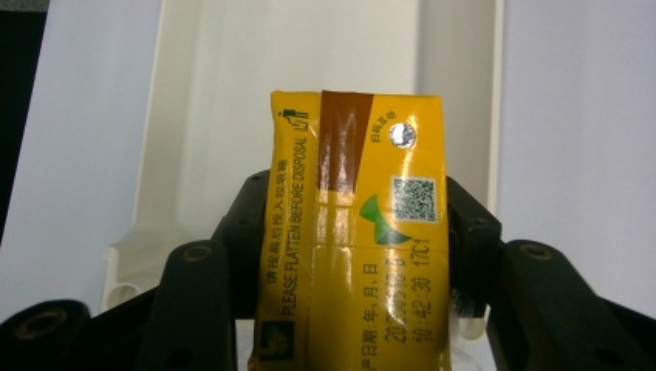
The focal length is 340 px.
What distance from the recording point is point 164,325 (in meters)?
0.050

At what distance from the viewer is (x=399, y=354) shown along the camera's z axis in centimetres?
6.7

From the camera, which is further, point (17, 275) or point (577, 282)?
point (17, 275)

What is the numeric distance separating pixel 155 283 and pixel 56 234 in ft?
0.390

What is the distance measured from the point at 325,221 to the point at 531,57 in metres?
0.294

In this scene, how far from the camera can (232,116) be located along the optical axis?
25.2 centimetres

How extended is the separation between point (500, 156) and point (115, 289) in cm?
27.1

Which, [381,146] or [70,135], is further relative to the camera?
[70,135]

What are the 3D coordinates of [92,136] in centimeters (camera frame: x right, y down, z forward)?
(-17.0, -3.5, 24.2)

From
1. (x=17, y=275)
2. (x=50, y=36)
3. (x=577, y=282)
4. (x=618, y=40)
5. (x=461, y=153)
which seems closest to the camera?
(x=577, y=282)

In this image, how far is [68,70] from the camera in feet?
0.807

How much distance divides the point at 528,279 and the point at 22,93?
32.7 cm

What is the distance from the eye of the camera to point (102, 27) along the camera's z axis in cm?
25.2

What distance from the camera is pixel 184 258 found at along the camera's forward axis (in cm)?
6.6

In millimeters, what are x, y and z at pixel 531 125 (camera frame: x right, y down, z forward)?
(166, -48, 272)

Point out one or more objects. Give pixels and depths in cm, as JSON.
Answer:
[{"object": "yellow carton", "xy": [356, 232], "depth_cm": 7.1}]

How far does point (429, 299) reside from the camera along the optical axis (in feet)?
0.230

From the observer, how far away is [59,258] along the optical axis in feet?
0.758
